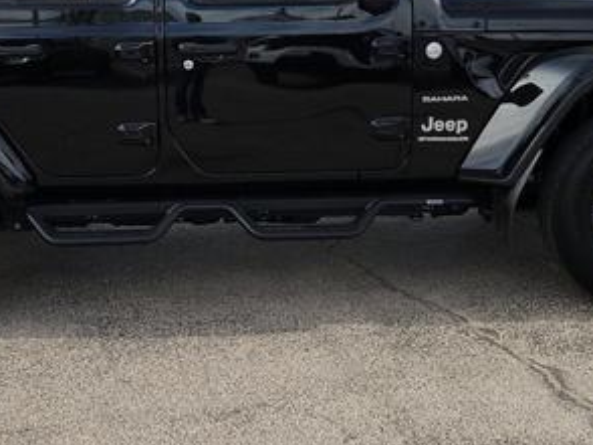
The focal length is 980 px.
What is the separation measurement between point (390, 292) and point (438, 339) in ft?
1.74

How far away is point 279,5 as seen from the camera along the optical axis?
3944 mm

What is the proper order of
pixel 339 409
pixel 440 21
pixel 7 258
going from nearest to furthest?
1. pixel 339 409
2. pixel 440 21
3. pixel 7 258

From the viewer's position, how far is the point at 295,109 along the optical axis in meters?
4.01

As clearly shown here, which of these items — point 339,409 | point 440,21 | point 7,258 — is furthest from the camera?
point 7,258

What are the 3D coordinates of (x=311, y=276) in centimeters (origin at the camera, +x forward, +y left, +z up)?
(464, -7, -25)

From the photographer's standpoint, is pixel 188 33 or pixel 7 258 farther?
pixel 7 258

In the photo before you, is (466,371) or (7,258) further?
(7,258)

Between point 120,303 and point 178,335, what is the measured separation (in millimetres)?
461

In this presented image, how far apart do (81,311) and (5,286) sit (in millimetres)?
504

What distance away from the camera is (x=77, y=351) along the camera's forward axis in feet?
12.6

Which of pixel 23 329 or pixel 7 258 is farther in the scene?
pixel 7 258

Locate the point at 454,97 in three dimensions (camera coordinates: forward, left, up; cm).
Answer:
(410, -66, 52)

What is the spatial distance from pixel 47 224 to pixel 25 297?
535 millimetres

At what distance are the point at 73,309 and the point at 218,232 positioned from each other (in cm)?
126

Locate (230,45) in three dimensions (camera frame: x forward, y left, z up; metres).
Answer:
(3.91, 0.26, 0.71)

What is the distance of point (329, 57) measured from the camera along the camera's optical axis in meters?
3.98

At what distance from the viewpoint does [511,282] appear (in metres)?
4.58

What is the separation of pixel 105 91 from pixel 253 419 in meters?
1.45

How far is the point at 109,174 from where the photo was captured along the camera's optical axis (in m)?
4.05

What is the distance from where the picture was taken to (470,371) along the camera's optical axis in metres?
3.67

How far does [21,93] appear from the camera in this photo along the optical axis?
386cm

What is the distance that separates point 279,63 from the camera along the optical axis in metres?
3.94
